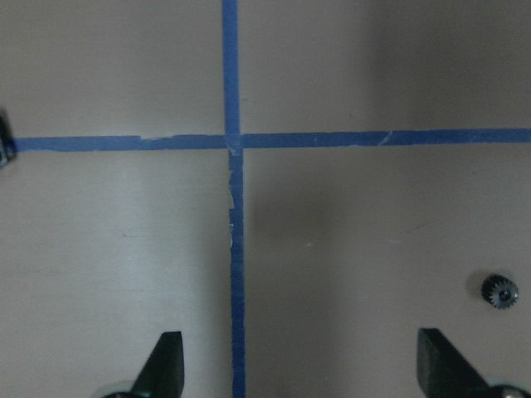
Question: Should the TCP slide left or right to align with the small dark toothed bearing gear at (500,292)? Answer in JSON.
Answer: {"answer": "right"}

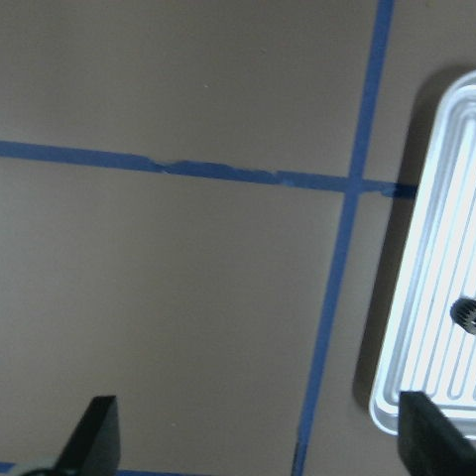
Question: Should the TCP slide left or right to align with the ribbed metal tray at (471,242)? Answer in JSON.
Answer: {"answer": "right"}

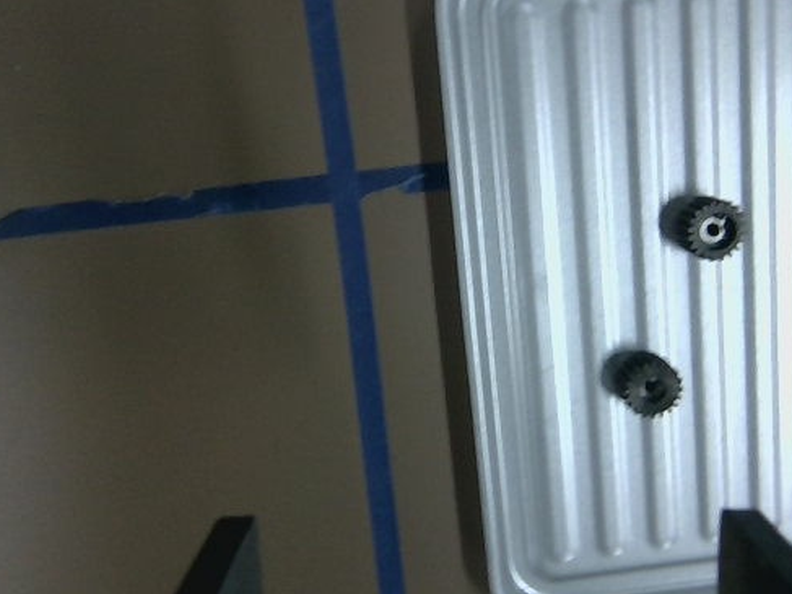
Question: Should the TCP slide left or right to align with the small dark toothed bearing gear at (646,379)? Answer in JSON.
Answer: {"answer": "right"}

